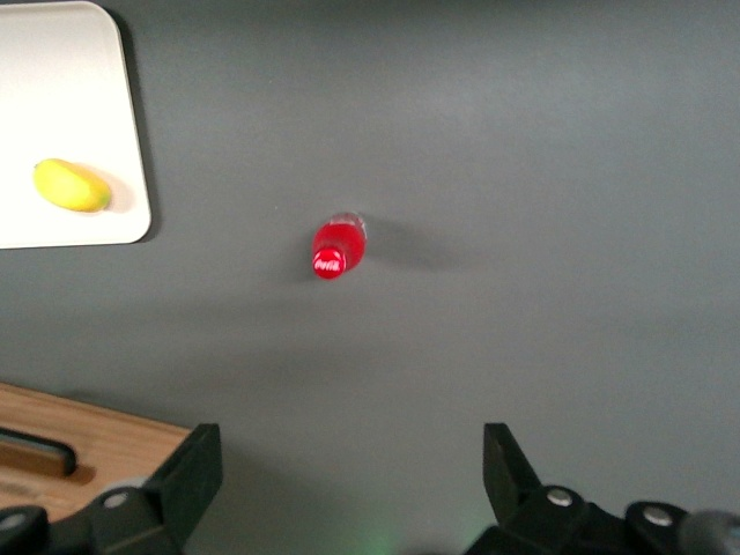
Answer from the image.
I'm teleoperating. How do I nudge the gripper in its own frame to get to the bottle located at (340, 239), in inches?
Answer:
left by 0.9 inches, up by 2.2 inches and forward by 10.3 inches
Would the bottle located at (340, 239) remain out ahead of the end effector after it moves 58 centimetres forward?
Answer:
no
